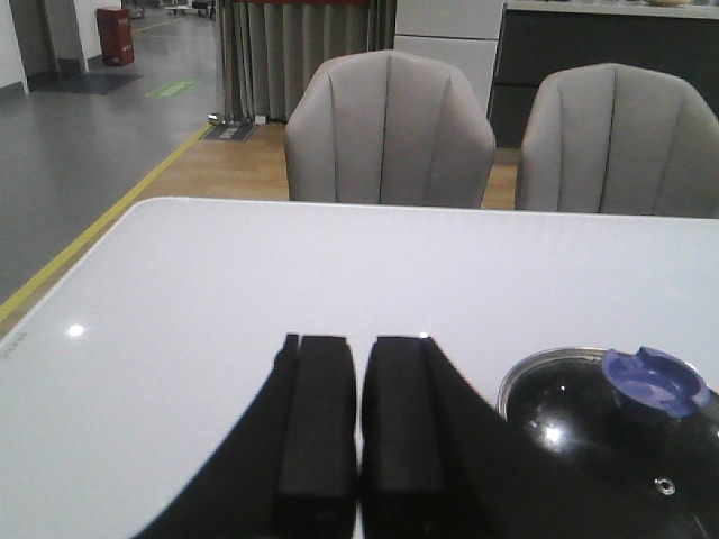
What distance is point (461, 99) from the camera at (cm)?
The depth of point (461, 99) is 124.3 cm.
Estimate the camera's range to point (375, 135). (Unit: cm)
The depth of point (375, 135) is 130.3 cm.
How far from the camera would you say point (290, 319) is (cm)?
Seen from the camera, point (290, 319) lies at a depth of 60.5 cm.
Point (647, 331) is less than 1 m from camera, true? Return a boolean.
True
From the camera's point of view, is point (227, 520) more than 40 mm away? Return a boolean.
True
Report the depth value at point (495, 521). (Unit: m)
The distance between the lens and point (495, 521) is 0.066 m.
